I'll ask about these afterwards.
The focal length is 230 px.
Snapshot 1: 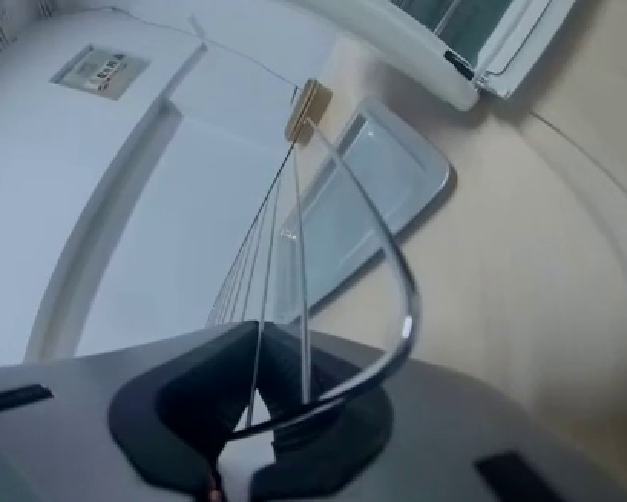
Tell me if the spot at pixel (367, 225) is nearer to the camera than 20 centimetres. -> No
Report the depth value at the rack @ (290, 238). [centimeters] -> The camera is 45.4 centimetres from the rack @ (290, 238).
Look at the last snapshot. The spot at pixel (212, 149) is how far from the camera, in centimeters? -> About 121.1 centimetres.
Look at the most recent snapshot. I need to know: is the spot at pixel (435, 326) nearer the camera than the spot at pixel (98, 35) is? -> Yes
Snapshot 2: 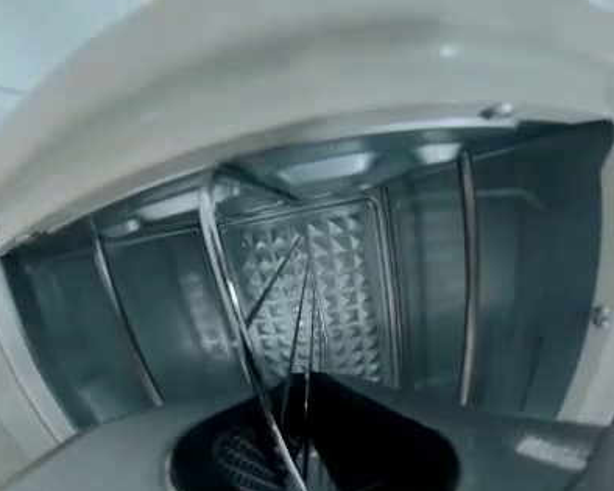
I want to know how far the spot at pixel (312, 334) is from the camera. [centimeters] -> 30.9 centimetres or so.
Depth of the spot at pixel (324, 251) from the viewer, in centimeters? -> The spot at pixel (324, 251) sits about 29.4 centimetres away.
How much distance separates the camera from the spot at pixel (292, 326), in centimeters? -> Close to 30.8 centimetres.
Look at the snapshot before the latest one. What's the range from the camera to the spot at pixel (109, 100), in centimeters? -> About 79.4 centimetres from the camera.
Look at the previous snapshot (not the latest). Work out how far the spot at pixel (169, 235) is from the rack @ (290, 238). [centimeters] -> Just about 87.3 centimetres.
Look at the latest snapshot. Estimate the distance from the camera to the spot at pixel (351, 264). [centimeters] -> Maybe 29.7 centimetres.
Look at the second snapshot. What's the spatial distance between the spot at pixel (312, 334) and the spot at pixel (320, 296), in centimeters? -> The distance is about 5.6 centimetres.
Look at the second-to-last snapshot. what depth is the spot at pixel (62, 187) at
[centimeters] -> Roughly 63.9 centimetres.
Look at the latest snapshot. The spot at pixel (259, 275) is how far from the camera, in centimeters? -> The depth is 29.7 centimetres.
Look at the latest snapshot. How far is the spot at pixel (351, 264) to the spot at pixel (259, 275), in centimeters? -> I get 11.9 centimetres.
